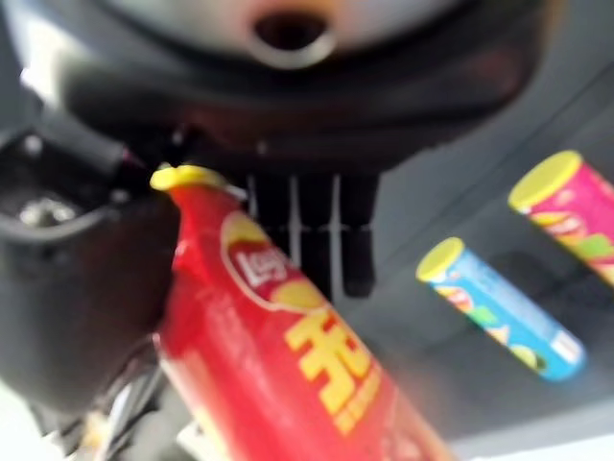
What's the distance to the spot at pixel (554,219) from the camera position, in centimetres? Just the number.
28.6
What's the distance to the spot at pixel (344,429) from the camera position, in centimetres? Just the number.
7.3
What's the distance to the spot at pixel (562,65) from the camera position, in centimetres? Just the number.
33.6
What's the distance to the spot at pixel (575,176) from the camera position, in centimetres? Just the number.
26.2
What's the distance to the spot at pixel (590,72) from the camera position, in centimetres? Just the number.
32.6
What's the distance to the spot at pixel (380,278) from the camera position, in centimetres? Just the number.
57.7
